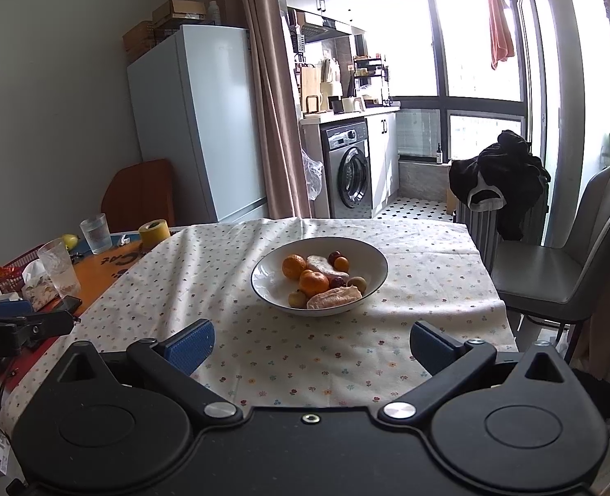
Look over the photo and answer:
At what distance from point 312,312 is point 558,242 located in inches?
49.69

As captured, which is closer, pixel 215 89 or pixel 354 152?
pixel 215 89

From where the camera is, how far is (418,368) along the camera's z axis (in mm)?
311

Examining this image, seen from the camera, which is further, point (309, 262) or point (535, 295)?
point (535, 295)

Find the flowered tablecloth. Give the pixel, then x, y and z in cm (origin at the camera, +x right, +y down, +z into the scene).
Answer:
(302, 356), at (-0.3, 13.2, 35.8)

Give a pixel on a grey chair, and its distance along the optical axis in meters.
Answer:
[568,282], 0.774 meters

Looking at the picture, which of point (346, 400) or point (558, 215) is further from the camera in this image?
point (558, 215)

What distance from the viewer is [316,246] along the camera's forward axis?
544mm

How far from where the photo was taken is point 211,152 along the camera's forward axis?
118.3 cm

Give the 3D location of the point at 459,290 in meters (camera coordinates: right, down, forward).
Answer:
(0.235, 0.065, 0.420)

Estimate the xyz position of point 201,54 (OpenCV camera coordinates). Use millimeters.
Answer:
(-426, -787, 1014)

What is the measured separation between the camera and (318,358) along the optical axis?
0.350 meters

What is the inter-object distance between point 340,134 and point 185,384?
202.1 cm

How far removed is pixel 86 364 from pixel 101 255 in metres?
0.844

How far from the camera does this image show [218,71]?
1107 mm

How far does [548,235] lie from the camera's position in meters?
1.048

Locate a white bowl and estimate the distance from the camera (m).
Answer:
(368, 251), 0.500 m

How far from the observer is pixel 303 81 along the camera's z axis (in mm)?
1678

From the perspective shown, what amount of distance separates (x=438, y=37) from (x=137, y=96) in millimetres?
2513

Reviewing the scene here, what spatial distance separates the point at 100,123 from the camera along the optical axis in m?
1.175
